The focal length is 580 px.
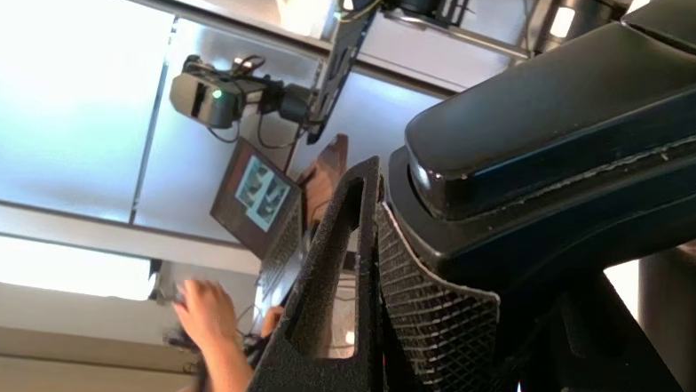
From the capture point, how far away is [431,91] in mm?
1675

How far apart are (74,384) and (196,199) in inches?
60.55

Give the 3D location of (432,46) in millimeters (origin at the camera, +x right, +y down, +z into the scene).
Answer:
(242, -420, 1630)

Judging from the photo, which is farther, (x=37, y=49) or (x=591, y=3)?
(x=37, y=49)

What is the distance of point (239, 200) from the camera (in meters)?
1.539

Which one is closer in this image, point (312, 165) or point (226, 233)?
point (312, 165)

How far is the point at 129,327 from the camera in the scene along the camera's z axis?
322.8 centimetres

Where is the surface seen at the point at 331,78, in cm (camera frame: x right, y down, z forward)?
(-3.3, -25.6, 127.8)

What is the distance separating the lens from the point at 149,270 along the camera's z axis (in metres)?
3.787

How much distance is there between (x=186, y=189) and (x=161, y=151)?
0.439 ft

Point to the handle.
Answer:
(602,140)

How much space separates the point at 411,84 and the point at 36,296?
2472mm

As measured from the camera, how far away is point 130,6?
139.5cm

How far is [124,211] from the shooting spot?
1688 mm

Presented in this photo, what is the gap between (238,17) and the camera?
58.47 inches

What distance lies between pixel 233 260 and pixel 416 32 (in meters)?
0.892

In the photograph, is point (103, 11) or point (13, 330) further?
point (13, 330)

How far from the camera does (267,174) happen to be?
141.6cm
